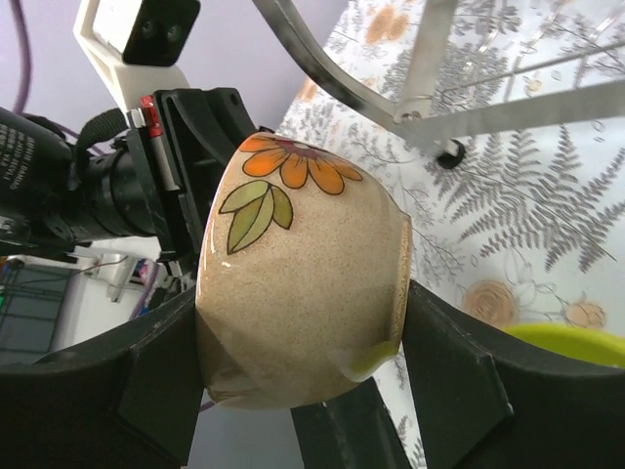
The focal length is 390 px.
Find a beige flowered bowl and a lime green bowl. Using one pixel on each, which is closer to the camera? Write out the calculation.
Beige flowered bowl: at (305, 273), depth: about 11.0 cm
Lime green bowl: at (593, 346), depth: about 14.3 cm
Compare the depths: 11.0 < 14.3
Closer to the camera: beige flowered bowl
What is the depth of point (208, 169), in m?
0.201
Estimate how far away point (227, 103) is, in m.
0.214
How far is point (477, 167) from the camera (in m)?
0.288
